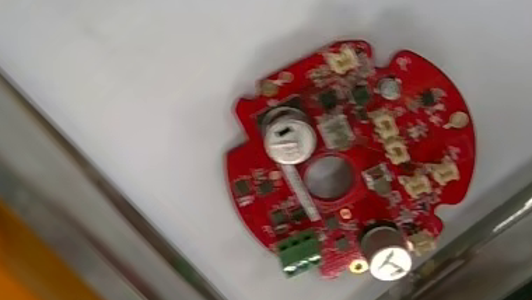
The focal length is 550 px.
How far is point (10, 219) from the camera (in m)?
0.201
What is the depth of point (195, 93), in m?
0.193
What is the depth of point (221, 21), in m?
0.186
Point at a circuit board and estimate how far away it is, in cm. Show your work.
Pixel: (324, 153)
Edges: (240, 218), (465, 106)
Size in pixels = sqrt((465 - 240)^2 + (218 - 106)^2) = 251 px
Physical size ≈ 9.0 cm
Distance from the camera = focal length * physical size / size in pixels = 550 * 9.0 / 251 = 19.7 cm
